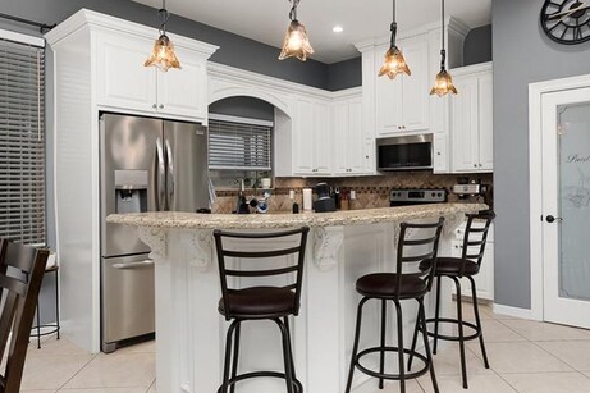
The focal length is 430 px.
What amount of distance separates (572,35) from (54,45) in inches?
174

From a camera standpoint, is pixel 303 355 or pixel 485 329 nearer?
pixel 303 355

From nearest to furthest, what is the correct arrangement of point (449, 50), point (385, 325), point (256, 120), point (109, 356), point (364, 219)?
point (364, 219) < point (385, 325) < point (109, 356) < point (449, 50) < point (256, 120)

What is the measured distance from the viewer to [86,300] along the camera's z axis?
11.4 feet

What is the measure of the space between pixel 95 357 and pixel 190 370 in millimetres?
1253

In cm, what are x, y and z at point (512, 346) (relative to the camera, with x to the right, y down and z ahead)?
(171, 117, 333)

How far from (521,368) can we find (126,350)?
2957 millimetres

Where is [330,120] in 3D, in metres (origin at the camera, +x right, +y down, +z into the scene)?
(0.51, -1.06, 6.00)

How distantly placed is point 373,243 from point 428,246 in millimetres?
607

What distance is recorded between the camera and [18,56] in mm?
3572

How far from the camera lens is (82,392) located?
276 cm

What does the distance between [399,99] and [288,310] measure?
12.4ft

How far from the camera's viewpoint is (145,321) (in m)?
3.61

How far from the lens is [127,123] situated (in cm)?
347

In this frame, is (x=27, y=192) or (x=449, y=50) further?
(x=449, y=50)

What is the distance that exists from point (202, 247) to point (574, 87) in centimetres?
345

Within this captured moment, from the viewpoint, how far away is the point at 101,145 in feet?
11.0

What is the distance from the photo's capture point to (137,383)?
286 cm

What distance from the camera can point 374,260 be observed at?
269 cm

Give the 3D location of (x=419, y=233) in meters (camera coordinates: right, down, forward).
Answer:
(0.85, 0.25, 2.91)

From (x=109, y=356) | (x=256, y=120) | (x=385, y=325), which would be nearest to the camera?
(x=385, y=325)

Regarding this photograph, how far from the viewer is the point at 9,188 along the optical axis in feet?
11.6

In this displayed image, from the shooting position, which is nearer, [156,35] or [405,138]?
[156,35]
